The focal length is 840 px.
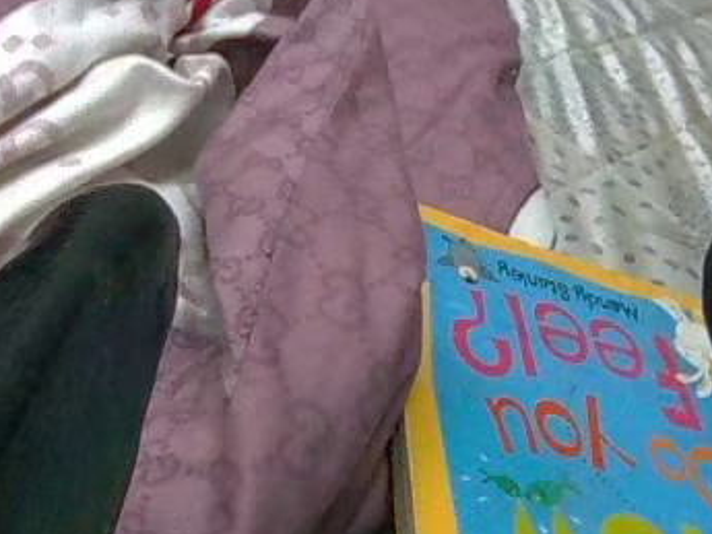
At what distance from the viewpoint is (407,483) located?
0.236m

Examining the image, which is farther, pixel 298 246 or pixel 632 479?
pixel 632 479

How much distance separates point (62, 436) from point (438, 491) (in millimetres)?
179

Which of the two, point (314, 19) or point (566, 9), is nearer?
point (314, 19)

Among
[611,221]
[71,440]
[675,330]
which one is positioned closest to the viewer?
[71,440]

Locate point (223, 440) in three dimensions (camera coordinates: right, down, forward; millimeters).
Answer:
(-27, 36, 180)

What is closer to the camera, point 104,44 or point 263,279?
point 263,279

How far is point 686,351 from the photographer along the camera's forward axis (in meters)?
0.339

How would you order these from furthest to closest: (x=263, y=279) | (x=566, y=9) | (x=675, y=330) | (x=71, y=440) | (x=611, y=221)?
1. (x=566, y=9)
2. (x=611, y=221)
3. (x=675, y=330)
4. (x=263, y=279)
5. (x=71, y=440)

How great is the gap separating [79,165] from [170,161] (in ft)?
0.093

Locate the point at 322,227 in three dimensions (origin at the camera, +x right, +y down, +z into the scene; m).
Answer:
(-0.009, -0.011, 0.218)

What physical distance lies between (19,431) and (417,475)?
7.28 inches

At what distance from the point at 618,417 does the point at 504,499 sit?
0.226 feet

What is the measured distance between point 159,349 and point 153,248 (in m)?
0.013

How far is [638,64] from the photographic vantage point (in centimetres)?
56.0

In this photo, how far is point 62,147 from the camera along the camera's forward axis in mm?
249

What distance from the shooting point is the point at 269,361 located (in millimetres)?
188

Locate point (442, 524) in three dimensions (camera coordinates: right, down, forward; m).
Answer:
(0.023, 0.069, 0.230)

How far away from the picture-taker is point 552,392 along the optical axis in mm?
285

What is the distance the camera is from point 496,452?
0.256 m

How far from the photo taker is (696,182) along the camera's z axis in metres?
0.461

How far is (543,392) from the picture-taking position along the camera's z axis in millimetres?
284

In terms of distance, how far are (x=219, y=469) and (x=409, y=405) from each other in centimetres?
8.9
